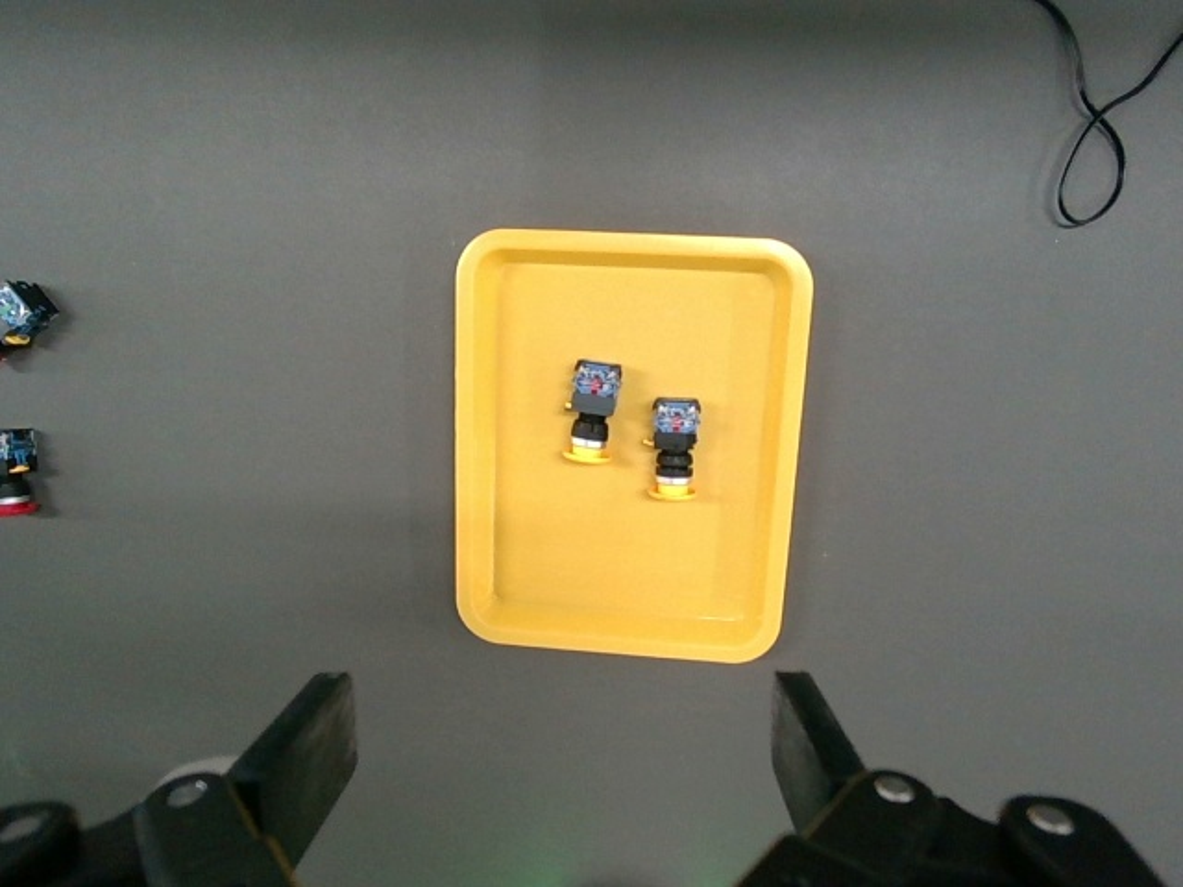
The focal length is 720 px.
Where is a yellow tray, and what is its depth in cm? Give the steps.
Position in the image: (573, 562)
Edges: (610, 652), (637, 235)
Size in pixels = sqrt((637 - 610)**2 + (652 - 235)**2) = 418 px
Actual size ~ 33.4 cm
Distance = focal length * actual size / size in pixels = 720 * 33.4 / 418 = 57.5 cm
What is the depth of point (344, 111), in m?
0.55
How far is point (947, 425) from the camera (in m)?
0.55
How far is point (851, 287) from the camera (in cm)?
54.1
